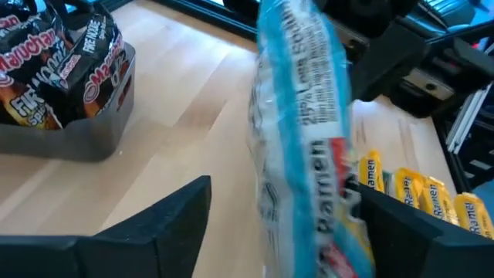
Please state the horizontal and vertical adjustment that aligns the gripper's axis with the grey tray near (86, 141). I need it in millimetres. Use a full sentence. The in-plane displacement from the gripper axis to the grey tray near (86, 141) amounts to 182 mm left and 34 mm down.
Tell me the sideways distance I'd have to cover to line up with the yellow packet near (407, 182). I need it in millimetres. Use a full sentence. The lateral move that lines the hand up with the yellow packet near (407, 182) is 145 mm right.
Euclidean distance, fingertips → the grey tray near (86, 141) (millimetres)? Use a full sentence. From the end effector fingertips to the grey tray near (86, 141) it is 236 mm.
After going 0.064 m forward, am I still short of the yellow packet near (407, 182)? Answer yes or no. Yes.
